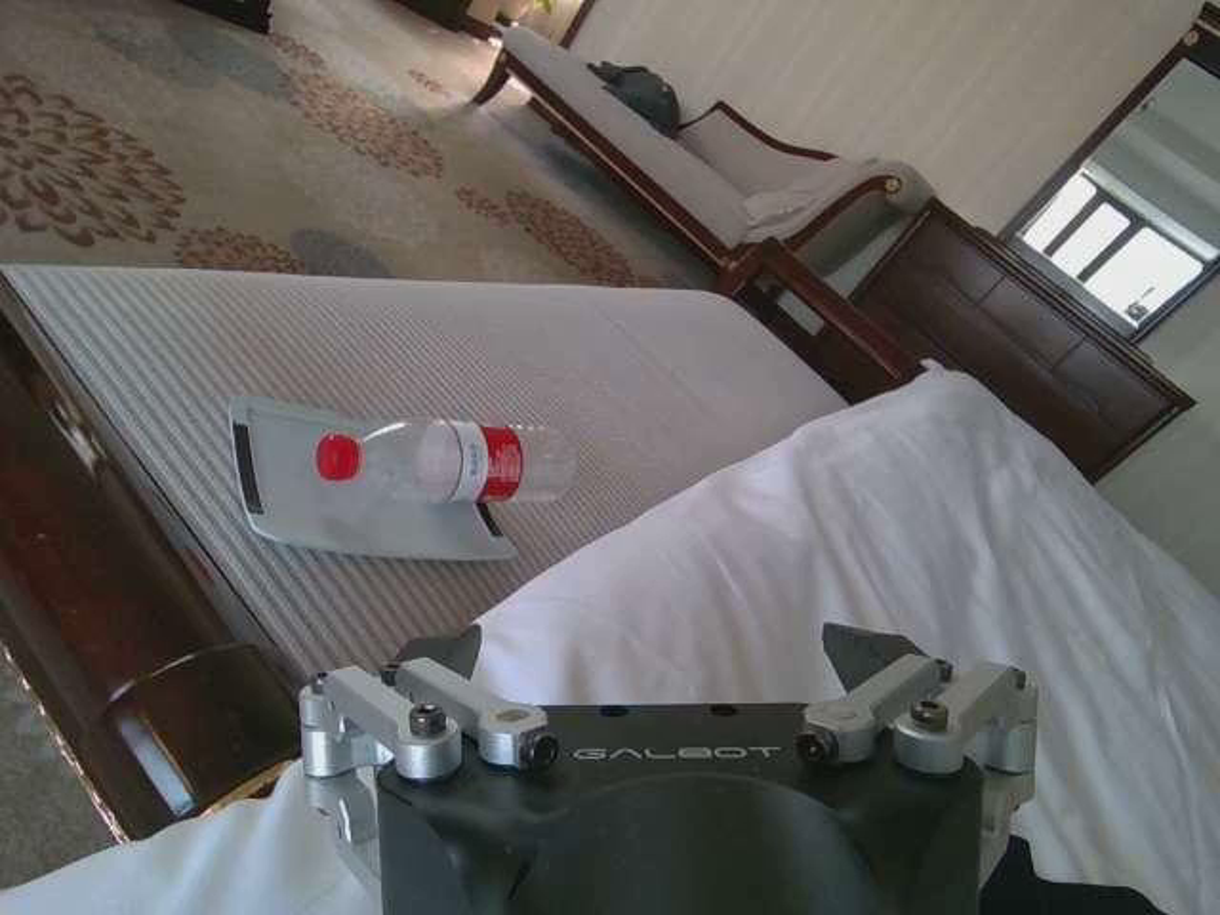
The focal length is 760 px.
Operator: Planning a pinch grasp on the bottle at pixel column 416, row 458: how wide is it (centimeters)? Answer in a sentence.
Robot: From the image, the width of the bottle at pixel column 416, row 458 is estimated at 5.8 cm.
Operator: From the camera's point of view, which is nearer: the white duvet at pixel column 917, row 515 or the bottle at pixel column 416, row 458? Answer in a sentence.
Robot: Of the white duvet at pixel column 917, row 515 and the bottle at pixel column 416, row 458, the one in front from the camera's view is the bottle.
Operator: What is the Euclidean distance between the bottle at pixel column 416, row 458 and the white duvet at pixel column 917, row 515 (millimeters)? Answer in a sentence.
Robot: Taking depth into account, the bottle at pixel column 416, row 458 and the white duvet at pixel column 917, row 515 are 445 mm apart.
